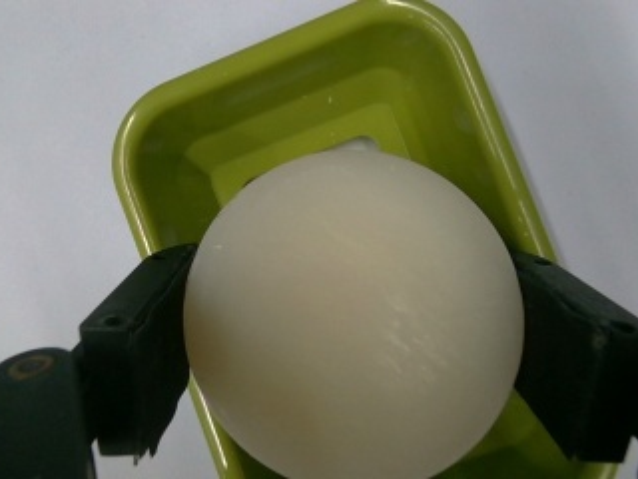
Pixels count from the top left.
How far from the camera would you say the spot at (431, 406) is? (Unit: cm) Format: JSON
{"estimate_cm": 7.2}
What distance separates the spot at (300, 304) from the camera? (Unit: cm) Format: JSON
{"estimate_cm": 7.2}
Camera-to-spot at (130, 32) range? (Unit: cm) Format: JSON
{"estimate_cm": 14.0}
